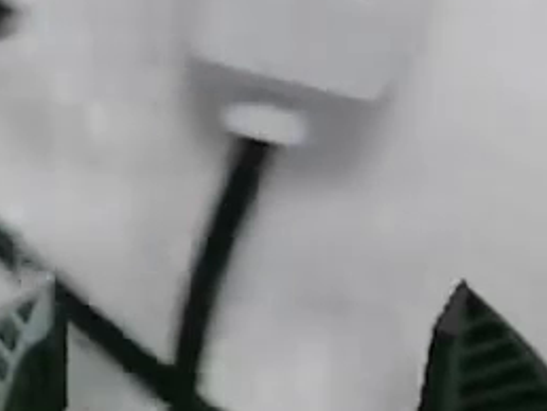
Between the spot at pixel (x=363, y=301) and the spot at pixel (x=32, y=405), what's closest to the camera?
the spot at pixel (x=32, y=405)
What's the camera's distance to the spot at pixel (x=77, y=134)?
146mm
How far away from the viewer does the spot at pixel (x=232, y=183) sit?
149mm
Estimate depth: the spot at pixel (x=406, y=227).
154mm
Estimate depth: the spot at pixel (x=418, y=5).
138mm
distance from camera to the spot at pixel (x=109, y=111)?
145mm
